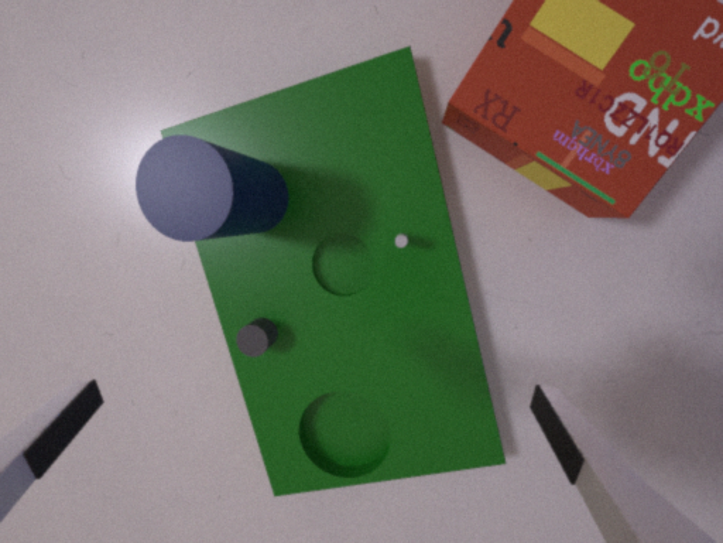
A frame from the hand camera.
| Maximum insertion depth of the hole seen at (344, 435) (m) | 0.01 |
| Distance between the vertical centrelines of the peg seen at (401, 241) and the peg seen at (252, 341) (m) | 0.09 |
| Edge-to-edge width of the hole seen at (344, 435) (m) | 0.05 |
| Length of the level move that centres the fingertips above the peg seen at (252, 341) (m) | 0.06 |
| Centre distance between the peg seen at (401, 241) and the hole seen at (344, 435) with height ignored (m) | 0.11 |
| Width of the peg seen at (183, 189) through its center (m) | 0.04 |
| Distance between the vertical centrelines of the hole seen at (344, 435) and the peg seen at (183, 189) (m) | 0.14 |
